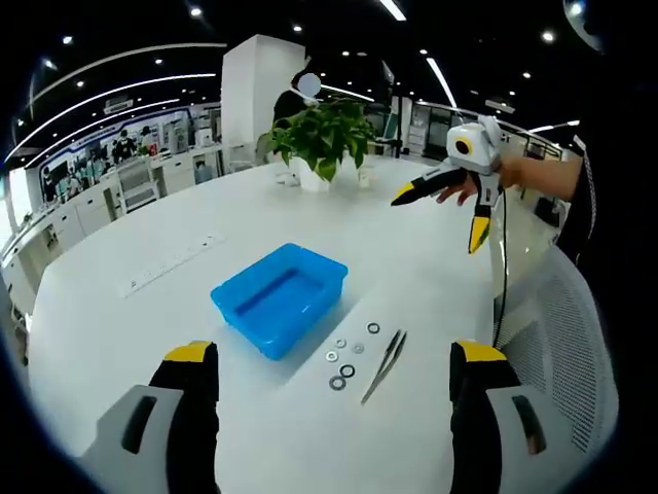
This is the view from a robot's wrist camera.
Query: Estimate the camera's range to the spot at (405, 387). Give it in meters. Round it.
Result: About 0.2 m
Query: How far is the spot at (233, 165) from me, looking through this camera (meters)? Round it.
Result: About 2.5 m
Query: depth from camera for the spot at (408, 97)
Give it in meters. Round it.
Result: About 4.7 m
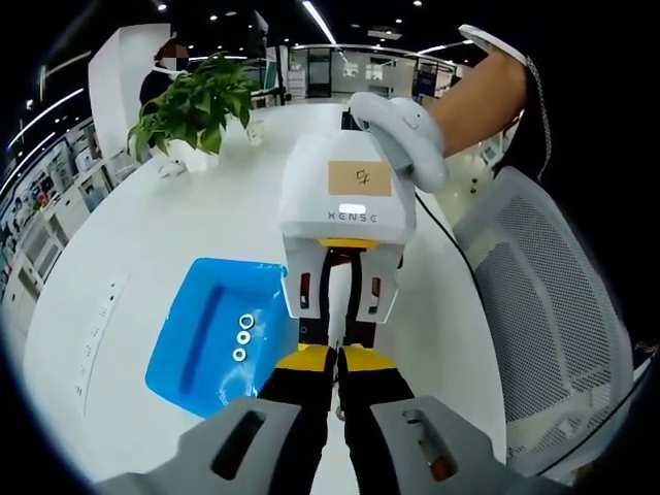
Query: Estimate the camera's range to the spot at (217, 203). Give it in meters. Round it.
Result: About 0.4 m
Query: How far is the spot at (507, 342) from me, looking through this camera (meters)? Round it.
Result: About 0.2 m
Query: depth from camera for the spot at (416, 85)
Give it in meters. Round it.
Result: About 4.1 m
